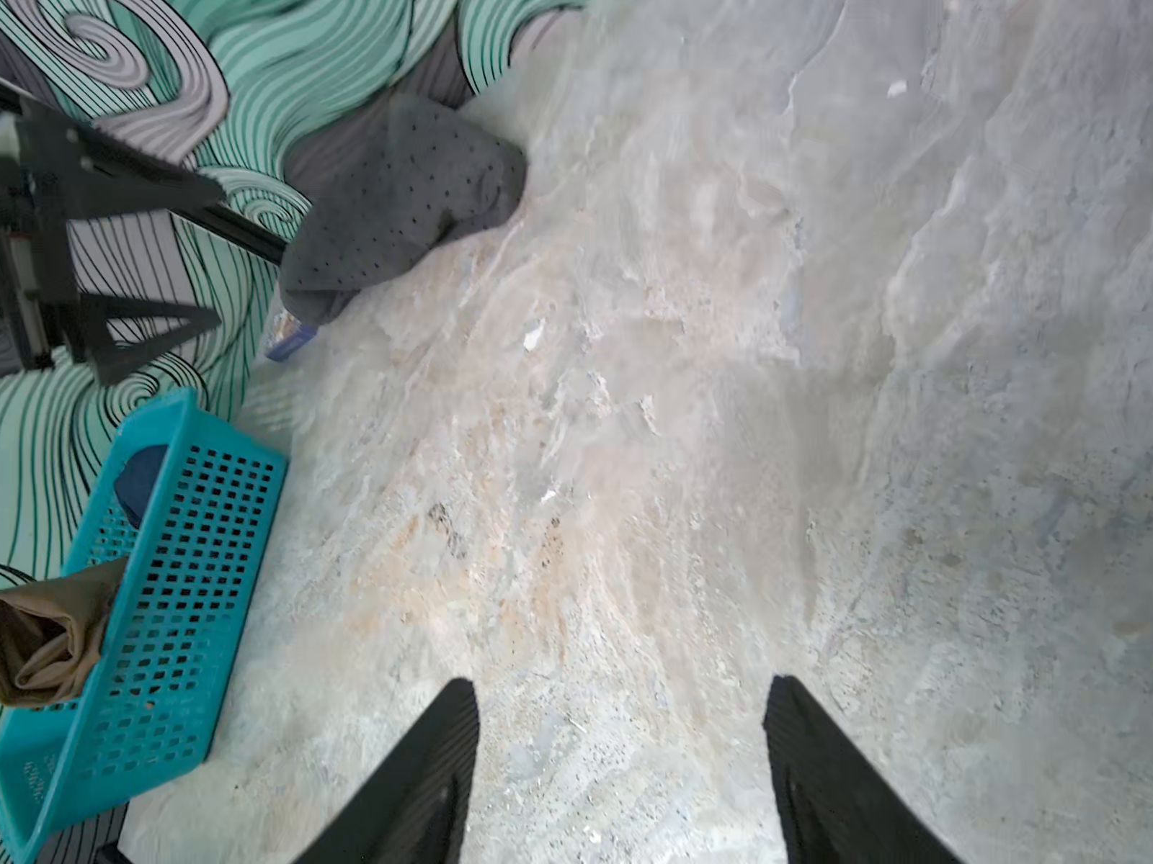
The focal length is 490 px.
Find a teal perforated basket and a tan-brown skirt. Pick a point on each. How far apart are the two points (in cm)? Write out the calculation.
Teal perforated basket: pixel (181, 598), depth ~ 41.6 cm
Tan-brown skirt: pixel (40, 636), depth ~ 38.0 cm
Offset across the image ~ 8.0 cm
Depth offset = 41.6 - 38.0 = 3.6 cm
Distance = sqrt(offset across the image**2 + depth offset**2) = sqrt(8.0**2 + 3.6**2) = 8.8 cm
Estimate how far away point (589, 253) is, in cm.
33.9
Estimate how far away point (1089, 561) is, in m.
0.157
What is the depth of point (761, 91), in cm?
29.5
